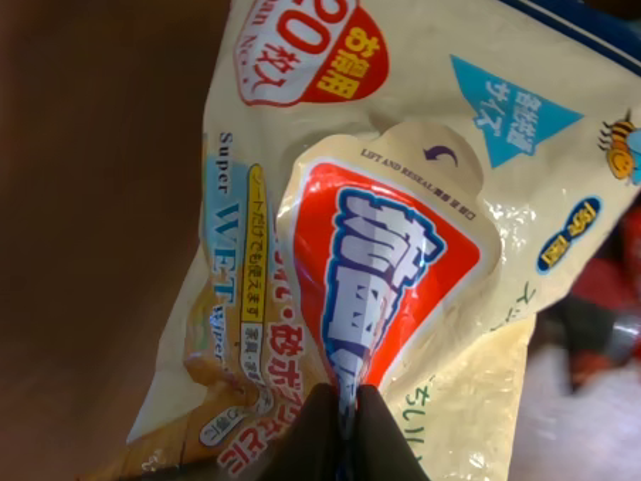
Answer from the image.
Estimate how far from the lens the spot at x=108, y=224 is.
27.0 cm

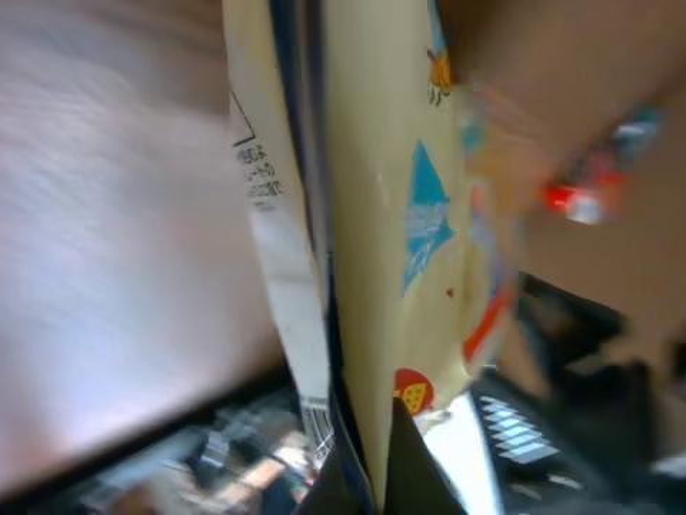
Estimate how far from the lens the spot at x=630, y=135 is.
66.2 cm

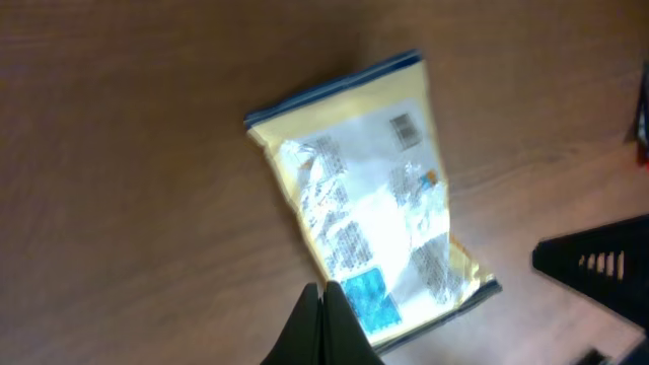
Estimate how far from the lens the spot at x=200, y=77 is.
22.6 cm

